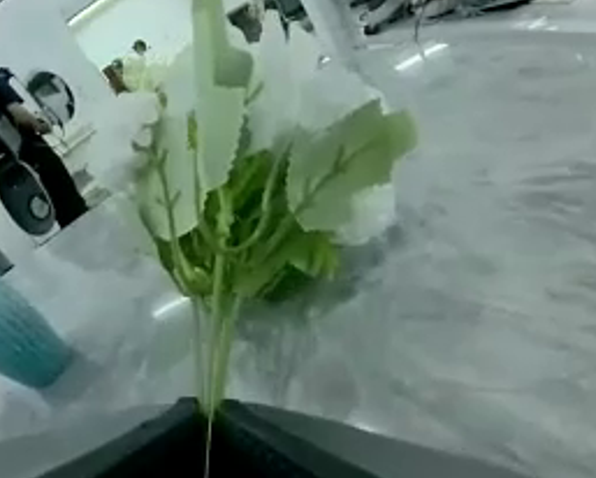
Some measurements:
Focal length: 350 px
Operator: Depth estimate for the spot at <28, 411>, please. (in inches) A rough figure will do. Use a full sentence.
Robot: From the lens, the spot at <28, 411> is about 7 inches away.
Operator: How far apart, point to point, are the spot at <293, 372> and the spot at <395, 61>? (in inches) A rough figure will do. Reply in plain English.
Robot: Straight-line distance, the spot at <293, 372> to the spot at <395, 61>: 15 inches.
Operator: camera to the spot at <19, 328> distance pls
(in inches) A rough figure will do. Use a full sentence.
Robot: From the lens, the spot at <19, 328> is about 7 inches away.
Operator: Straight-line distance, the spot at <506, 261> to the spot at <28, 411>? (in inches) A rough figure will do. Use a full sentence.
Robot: The vector from the spot at <506, 261> to the spot at <28, 411> has a length of 12 inches.
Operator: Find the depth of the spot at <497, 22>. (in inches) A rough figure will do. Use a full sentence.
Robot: The z-distance from the camera to the spot at <497, 22> is 56 inches.
